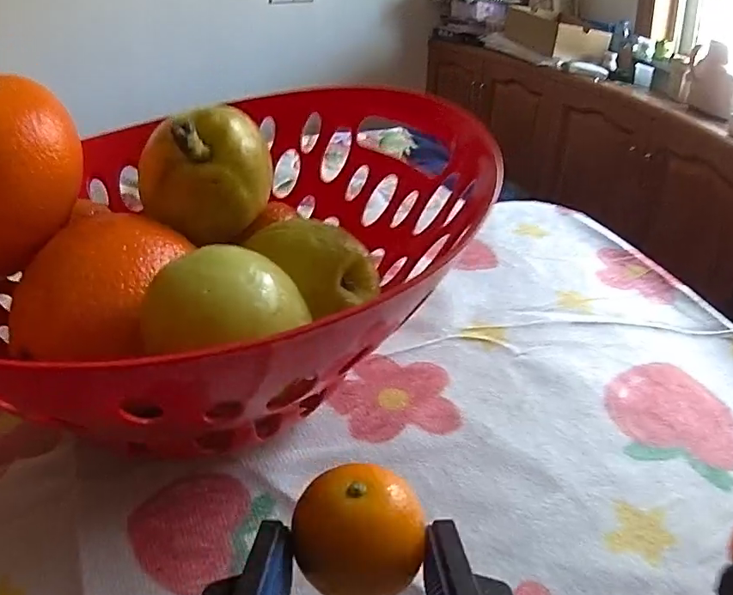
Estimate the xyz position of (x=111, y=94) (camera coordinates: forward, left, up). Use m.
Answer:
(1.679, 0.910, 0.788)

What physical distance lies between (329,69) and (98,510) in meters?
2.089

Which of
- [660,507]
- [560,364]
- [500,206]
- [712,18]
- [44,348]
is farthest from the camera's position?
[712,18]

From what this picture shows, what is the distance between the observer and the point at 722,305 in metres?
1.118

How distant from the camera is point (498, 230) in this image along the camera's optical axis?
36.3 centimetres

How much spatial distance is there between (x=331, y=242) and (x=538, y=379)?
11.5 centimetres

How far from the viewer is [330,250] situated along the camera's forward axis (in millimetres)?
190

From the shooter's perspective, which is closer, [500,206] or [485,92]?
[500,206]

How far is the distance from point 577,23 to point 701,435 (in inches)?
72.35

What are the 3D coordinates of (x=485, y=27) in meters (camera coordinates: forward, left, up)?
(1.807, -0.446, 1.059)

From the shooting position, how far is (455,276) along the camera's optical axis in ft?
1.006

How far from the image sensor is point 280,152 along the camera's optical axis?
28.6cm

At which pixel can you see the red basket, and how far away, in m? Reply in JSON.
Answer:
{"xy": [229, 391], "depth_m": 0.117}

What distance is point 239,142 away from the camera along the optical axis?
195 mm

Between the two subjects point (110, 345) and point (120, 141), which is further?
point (120, 141)

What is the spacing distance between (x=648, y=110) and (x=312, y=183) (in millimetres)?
1300

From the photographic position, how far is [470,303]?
28.2 centimetres

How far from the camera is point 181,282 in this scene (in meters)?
0.137

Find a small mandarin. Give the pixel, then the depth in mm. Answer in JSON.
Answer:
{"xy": [360, 532], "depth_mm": 101}
